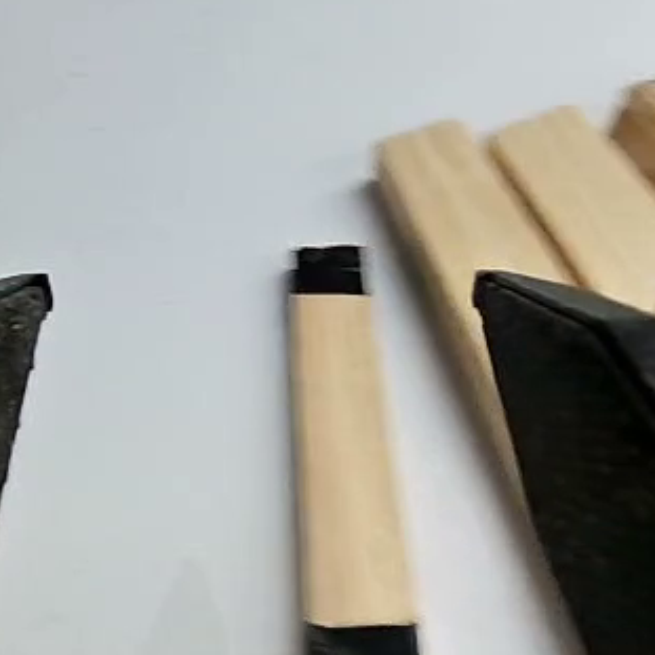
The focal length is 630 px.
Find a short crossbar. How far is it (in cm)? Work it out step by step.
Pixel: (352, 481)
Opposite edges: (295, 481), (396, 474)
Size in the image = √((396 − 295)² + (481 − 474)²) = 101 px
True size ≈ 2.6 cm
Depth = focal length × true size ÷ size in the image = 630 × 2.6 ÷ 101 = 16.2 cm
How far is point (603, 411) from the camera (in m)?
0.065
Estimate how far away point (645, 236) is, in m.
0.187
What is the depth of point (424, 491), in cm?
16.1
